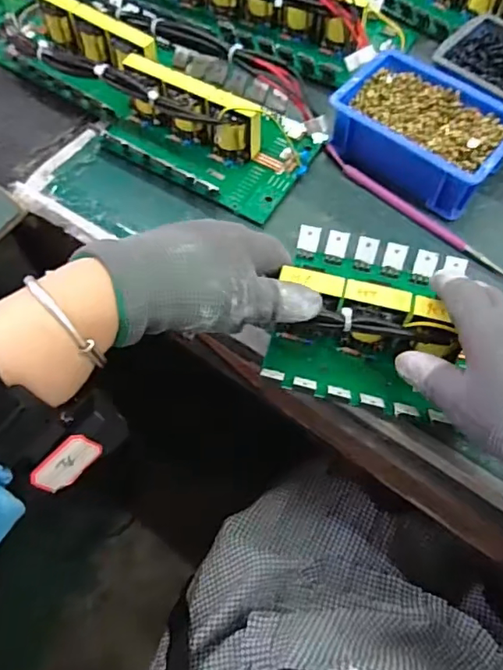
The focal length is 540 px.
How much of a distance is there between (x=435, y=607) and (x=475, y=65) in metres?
0.491

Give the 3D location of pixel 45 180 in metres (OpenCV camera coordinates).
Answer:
(-0.188, -0.141, 0.483)

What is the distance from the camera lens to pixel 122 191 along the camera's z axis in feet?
1.559

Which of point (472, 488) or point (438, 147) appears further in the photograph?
point (438, 147)

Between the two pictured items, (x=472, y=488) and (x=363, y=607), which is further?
(x=363, y=607)

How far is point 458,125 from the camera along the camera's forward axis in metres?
0.455

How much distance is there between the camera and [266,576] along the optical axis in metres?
0.458

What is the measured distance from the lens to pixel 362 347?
0.402 meters

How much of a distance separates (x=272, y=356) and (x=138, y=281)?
0.159 metres

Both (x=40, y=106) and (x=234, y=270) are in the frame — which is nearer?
(x=234, y=270)

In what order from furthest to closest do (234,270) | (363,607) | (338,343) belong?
(363,607) → (338,343) → (234,270)

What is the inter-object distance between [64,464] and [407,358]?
0.697 ft

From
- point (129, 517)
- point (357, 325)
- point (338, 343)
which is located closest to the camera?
point (357, 325)

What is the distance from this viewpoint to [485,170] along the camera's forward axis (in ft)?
1.391

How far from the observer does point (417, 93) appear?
46.8 centimetres

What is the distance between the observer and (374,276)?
43.2cm

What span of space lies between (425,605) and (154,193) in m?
0.431

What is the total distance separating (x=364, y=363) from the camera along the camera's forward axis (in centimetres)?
39.7

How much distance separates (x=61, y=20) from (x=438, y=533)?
2.008ft

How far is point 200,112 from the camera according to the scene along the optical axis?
1.515ft

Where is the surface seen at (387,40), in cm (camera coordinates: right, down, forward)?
(14.5, -31.3, 55.2)

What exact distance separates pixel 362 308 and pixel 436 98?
0.233 m

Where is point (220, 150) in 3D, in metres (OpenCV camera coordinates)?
(-0.028, -0.168, 0.480)
